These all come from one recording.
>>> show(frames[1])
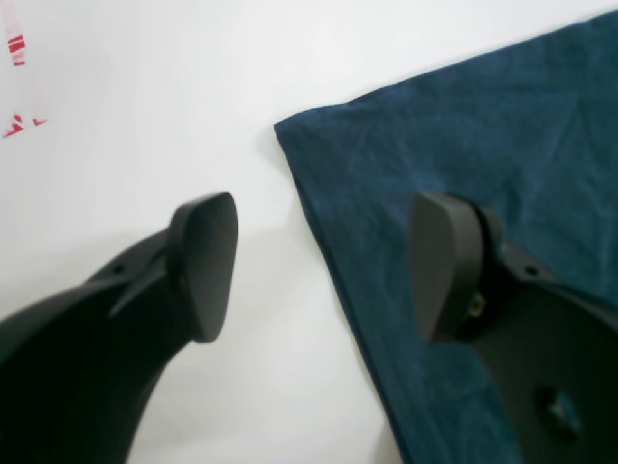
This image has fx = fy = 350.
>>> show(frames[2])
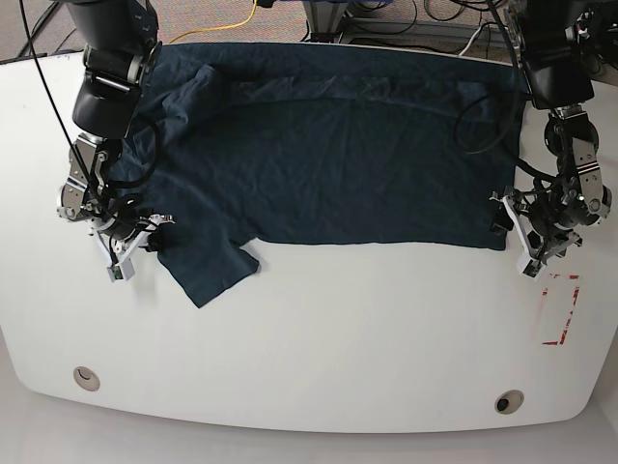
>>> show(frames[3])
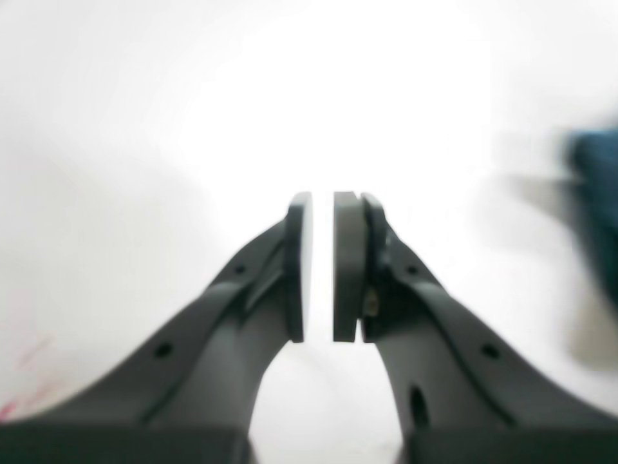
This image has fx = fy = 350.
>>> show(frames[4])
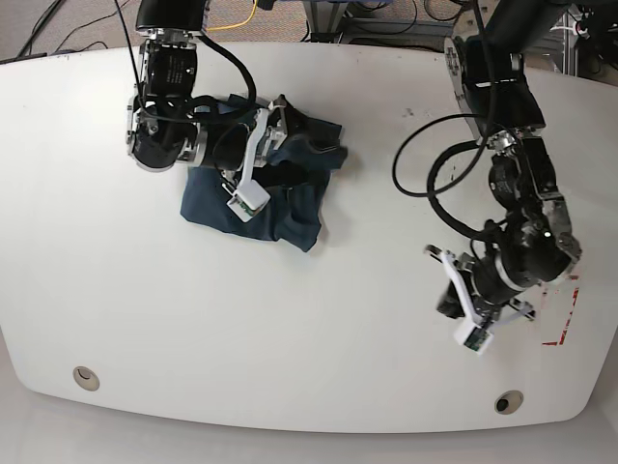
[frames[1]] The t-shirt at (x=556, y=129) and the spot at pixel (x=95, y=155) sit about twenty-one centimetres from each other.
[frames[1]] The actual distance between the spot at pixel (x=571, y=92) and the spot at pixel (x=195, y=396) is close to twenty-two centimetres.
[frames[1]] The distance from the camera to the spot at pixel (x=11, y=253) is twenty centimetres.
